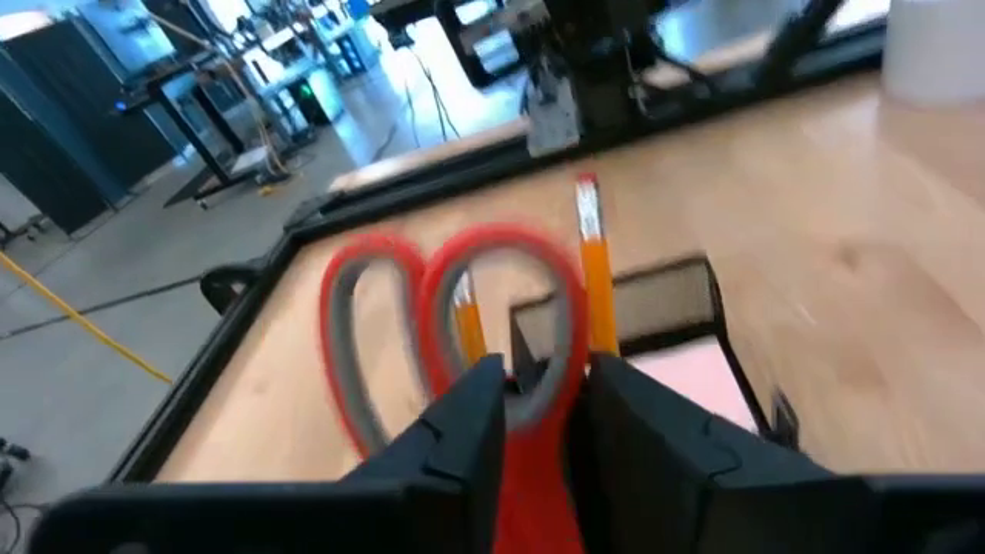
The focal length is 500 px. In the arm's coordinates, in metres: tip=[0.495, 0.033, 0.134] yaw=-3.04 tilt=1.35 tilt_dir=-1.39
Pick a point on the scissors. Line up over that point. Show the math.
Scissors: at (534, 505)
Spot straight below the gripper: (560, 413)
Error right in the picture ≈ -0.013 m
Error up in the picture ≈ -0.010 m
Picture right, in the arm's axes = (cos(yaw), sin(yaw)) = (cos(-3.04), sin(-3.04)) = (-0.995, -0.101)
Picture up, in the arm's axes = (-sin(yaw), cos(yaw)) = (0.101, -0.995)
Move = error right × picture right + error up × picture up = -0.013 × (-0.995, -0.101) + (-0.010) × (0.101, -0.995) = (0.012, 0.011) m
Goal = tip + move = (0.495, 0.033) + (0.012, 0.011) = (0.507, 0.044) m
Length of the move = √(0.012² + 0.011²) = 0.016 m
Already lined up (within 0.02 m)? 0.016 < 0.02, so yes
